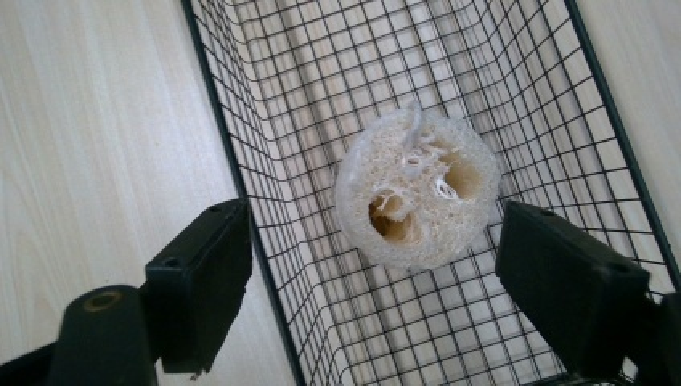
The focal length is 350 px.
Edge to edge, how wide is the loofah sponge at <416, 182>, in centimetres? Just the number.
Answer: 6.0
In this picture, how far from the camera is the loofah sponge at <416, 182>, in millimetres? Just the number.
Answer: 129
